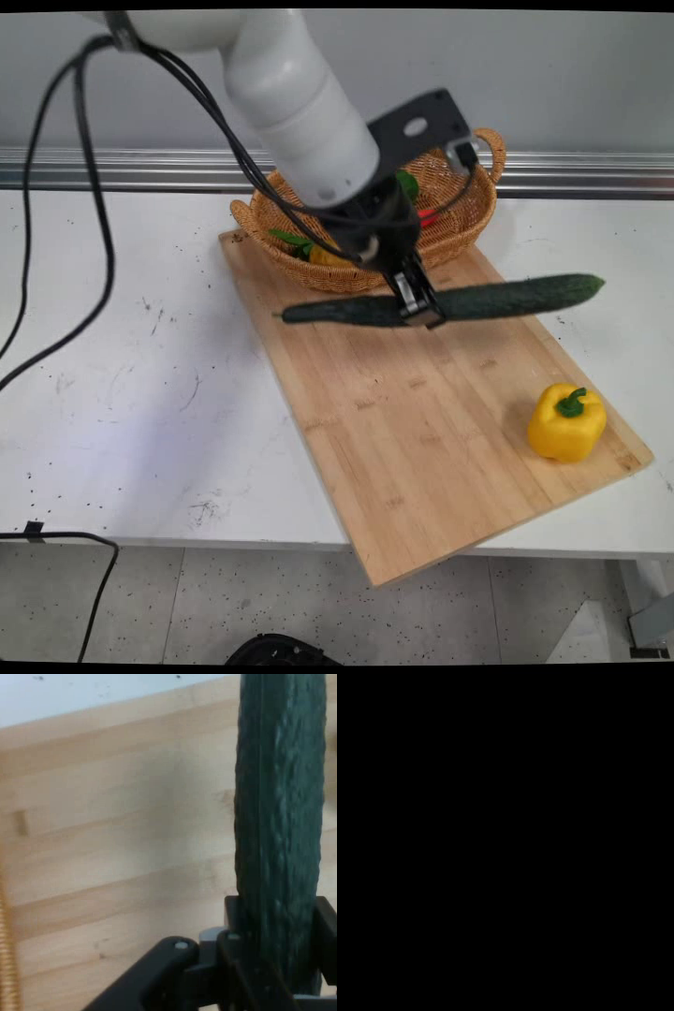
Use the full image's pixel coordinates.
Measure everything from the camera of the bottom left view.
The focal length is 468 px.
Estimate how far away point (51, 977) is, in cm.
31.5
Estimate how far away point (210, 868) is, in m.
0.332
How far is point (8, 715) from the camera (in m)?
0.363
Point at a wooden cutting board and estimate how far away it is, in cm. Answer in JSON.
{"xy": [122, 830], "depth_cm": 33.8}
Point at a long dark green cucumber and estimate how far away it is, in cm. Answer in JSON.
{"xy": [280, 806], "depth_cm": 15.0}
